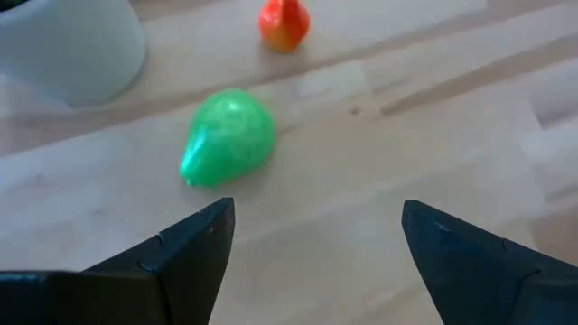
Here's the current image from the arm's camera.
Relative to the camera, the small red fruit at (284, 24) sits at a depth of 16.8 cm.
The spot at pixel (350, 113) is at a depth of 19.0 cm.
The direct distance between the spot at pixel (353, 198) and the small red fruit at (284, 24) works out to 11.0 cm.
The green pear-shaped fruit at (228, 138) is at a depth of 15.9 cm.
The straight-line distance between the green pear-shaped fruit at (228, 138) and the spot at pixel (20, 93) is 12.3 cm.
The spot at pixel (414, 288) and the spot at pixel (238, 165) are 12.8 cm apart.
The distance of the spot at pixel (350, 113) from the spot at pixel (300, 255) is about 9.5 cm.
The spot at pixel (414, 288) has a depth from the camera of 17.5 cm.
